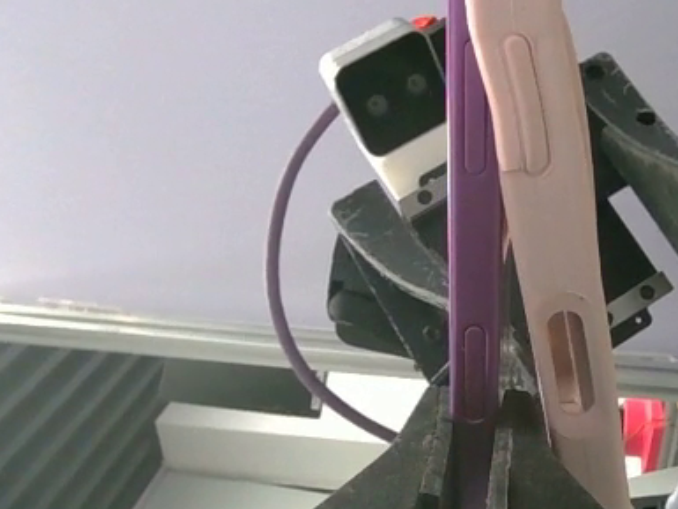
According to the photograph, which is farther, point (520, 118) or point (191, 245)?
point (191, 245)

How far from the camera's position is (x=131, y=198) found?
81.2 centimetres

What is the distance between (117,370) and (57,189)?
3156mm

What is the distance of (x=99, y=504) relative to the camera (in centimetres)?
386.2

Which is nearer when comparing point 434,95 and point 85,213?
point 434,95

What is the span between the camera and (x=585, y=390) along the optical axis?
105mm

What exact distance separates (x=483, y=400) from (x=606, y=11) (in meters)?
0.542

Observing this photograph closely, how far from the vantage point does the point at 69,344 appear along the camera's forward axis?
904 mm

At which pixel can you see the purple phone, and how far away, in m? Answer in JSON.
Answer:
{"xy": [464, 148], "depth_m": 0.105}

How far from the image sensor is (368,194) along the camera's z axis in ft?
0.958

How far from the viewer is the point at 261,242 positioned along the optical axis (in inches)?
31.24

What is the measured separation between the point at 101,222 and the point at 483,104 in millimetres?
777

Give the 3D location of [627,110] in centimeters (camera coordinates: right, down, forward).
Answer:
(10.6, -5.4, 27.1)

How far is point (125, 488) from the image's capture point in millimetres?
4023

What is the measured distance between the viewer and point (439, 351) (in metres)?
0.268

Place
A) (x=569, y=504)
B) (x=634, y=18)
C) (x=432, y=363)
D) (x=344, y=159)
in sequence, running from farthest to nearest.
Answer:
(x=344, y=159), (x=634, y=18), (x=432, y=363), (x=569, y=504)

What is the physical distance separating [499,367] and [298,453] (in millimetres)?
3626

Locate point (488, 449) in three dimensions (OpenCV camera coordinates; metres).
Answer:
(0.021, 0.027, 0.103)

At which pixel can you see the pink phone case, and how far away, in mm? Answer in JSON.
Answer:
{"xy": [537, 95], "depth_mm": 97}
